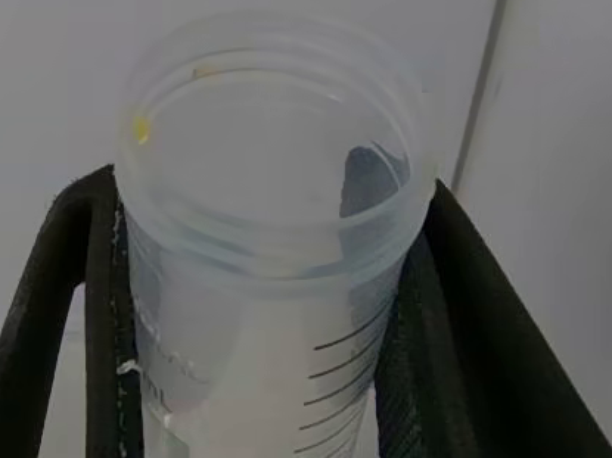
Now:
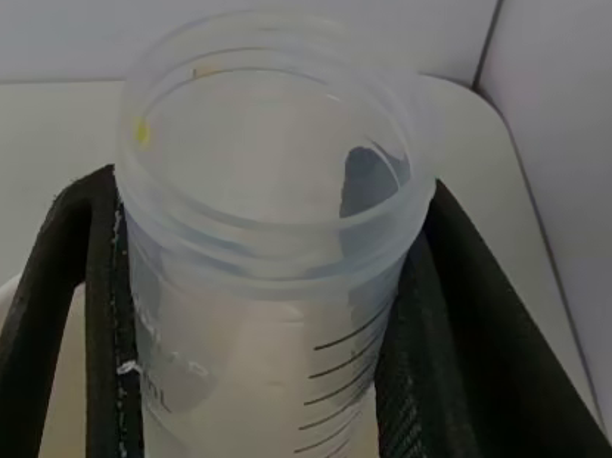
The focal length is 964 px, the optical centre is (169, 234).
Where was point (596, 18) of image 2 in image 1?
hidden
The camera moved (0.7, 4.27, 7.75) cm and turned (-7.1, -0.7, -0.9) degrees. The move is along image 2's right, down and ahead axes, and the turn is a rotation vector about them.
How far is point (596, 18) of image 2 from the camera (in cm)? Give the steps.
In image 1: hidden, so can't triangulate
Depth ≈ 22.8 cm
